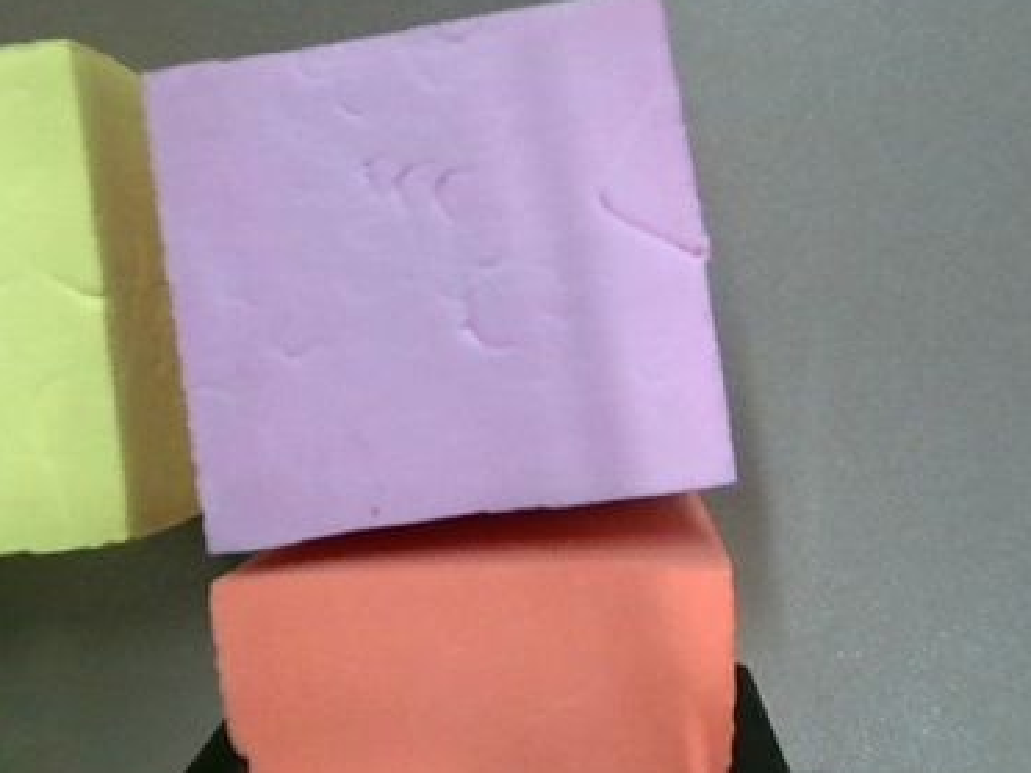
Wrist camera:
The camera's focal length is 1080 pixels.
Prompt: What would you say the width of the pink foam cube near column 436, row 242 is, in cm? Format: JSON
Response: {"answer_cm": 6}

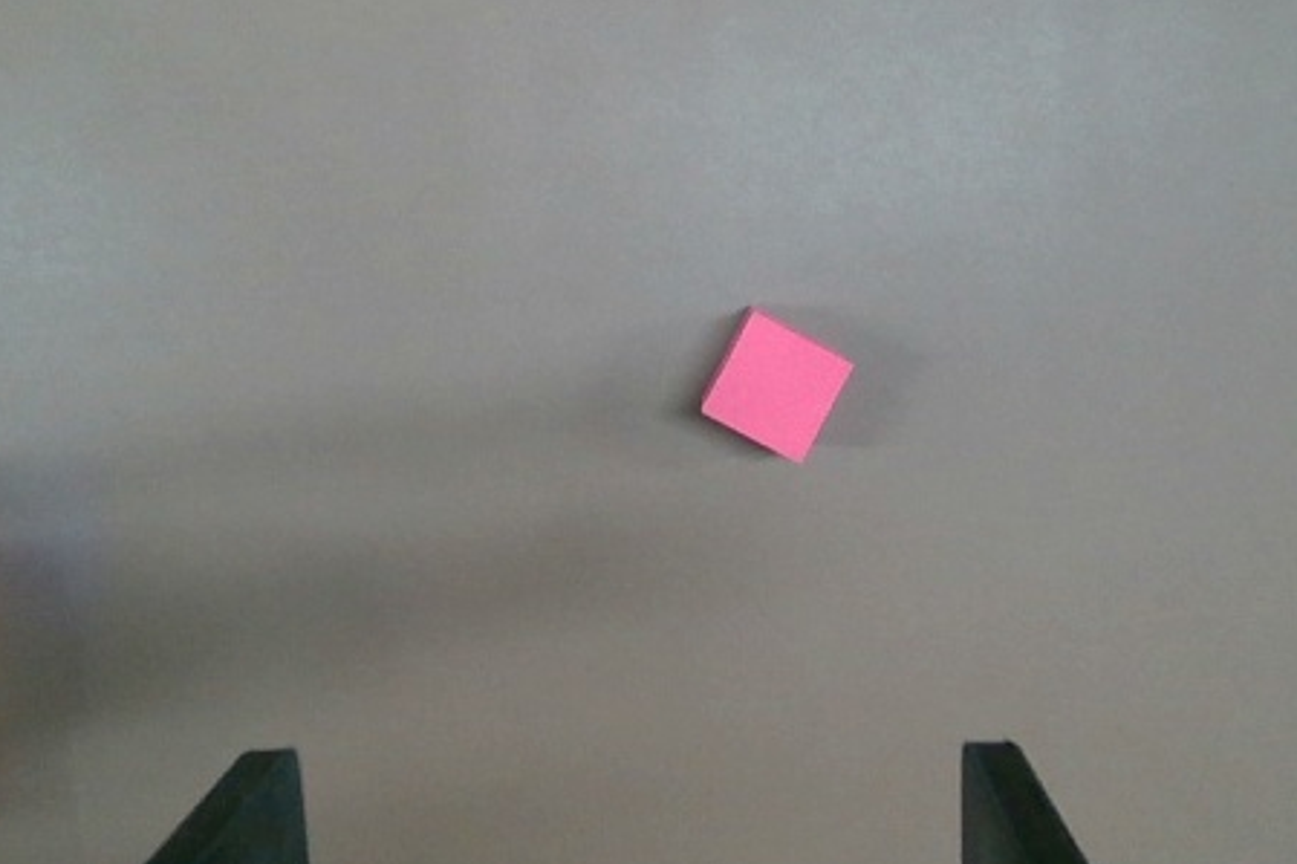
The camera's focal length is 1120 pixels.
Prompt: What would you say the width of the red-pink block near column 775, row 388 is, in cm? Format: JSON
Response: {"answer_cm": 6}

